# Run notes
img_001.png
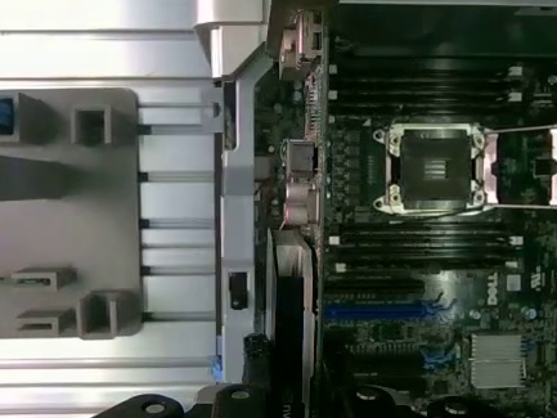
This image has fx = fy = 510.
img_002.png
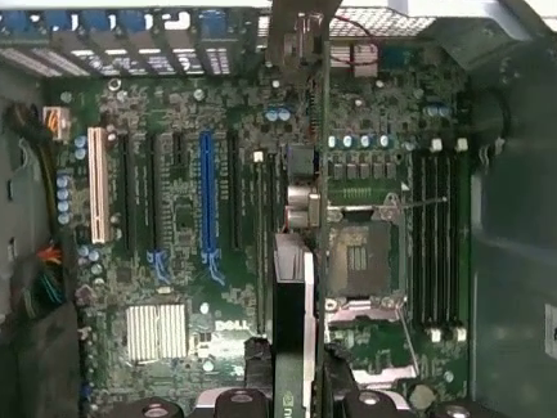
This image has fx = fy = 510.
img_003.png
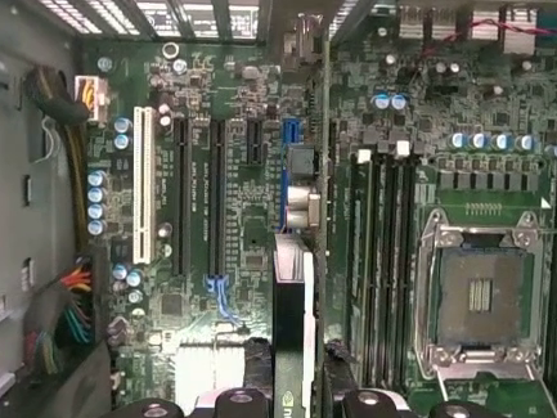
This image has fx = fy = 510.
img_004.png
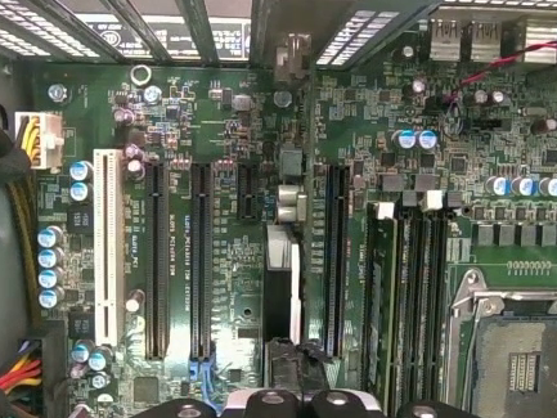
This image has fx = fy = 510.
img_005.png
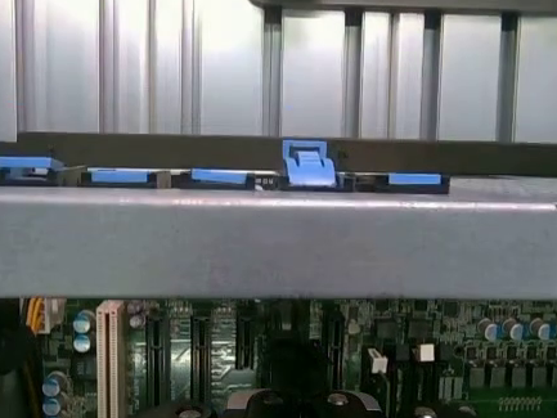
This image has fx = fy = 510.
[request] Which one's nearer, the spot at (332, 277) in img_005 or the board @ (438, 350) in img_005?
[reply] Of the spot at (332, 277) in img_005 and the board @ (438, 350) in img_005, nearest the camera position is the spot at (332, 277) in img_005.
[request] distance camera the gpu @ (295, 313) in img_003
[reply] The gpu @ (295, 313) in img_003 appears at a camera distance of 0.131 m.
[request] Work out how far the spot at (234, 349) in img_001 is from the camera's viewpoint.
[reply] Measured from the camera, the spot at (234, 349) in img_001 is 0.265 m away.
